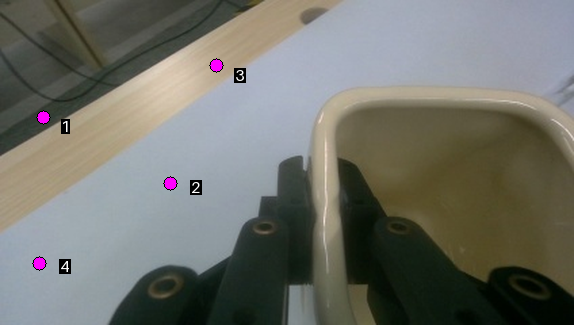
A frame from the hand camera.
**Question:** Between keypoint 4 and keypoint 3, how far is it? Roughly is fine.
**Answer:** 25 cm

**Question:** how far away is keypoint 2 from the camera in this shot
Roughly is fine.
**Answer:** 24 cm

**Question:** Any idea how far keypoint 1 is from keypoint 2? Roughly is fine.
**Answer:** 126 cm

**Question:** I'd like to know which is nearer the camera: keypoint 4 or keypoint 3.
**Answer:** keypoint 4

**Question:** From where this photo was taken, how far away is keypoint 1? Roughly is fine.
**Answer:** 114 cm

